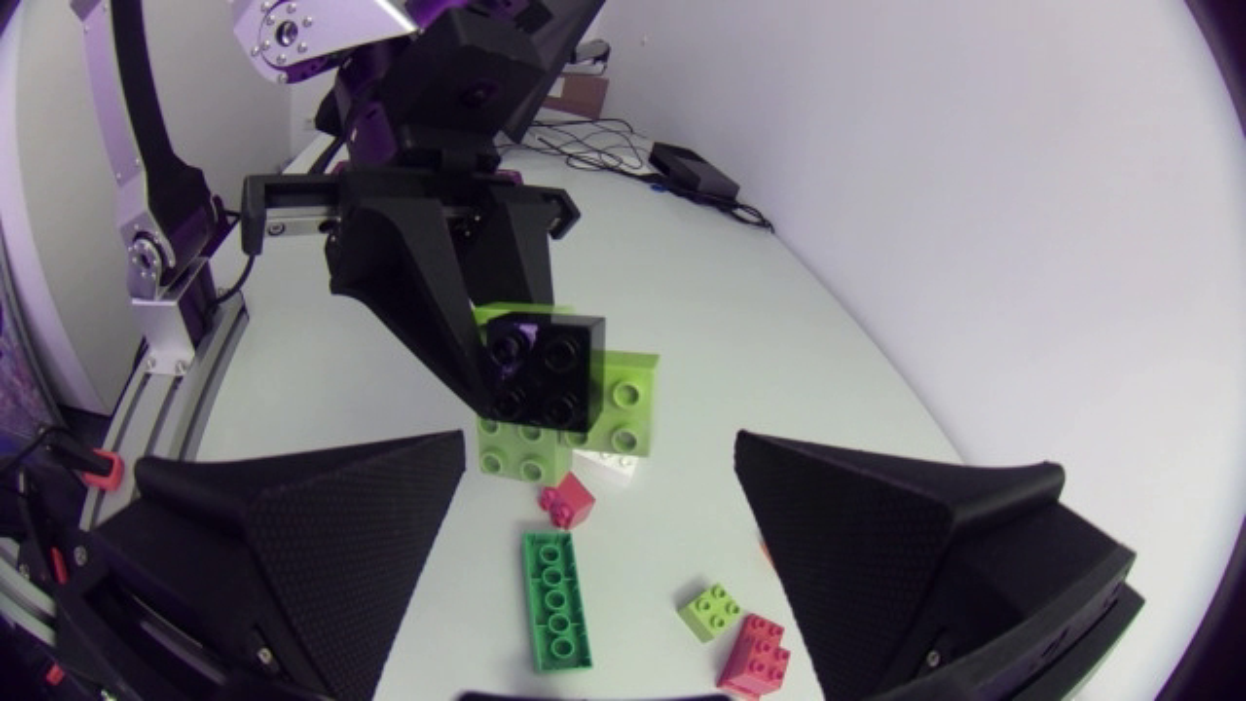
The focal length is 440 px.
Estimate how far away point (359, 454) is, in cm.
6.9
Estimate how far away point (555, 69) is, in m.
0.70
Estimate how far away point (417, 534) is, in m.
0.08
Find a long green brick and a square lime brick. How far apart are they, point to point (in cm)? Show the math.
Long green brick: at (555, 606), depth ≈ 23.4 cm
Square lime brick: at (526, 456), depth ≈ 14.6 cm
Difference across the image ≈ 12.8 cm
Depth difference = 23.4 − 14.6 = 8.8 cm
Straight-line distance = √(difference across the image² + depth difference²) = √(12.8² + 8.8²) = 15.5 cm
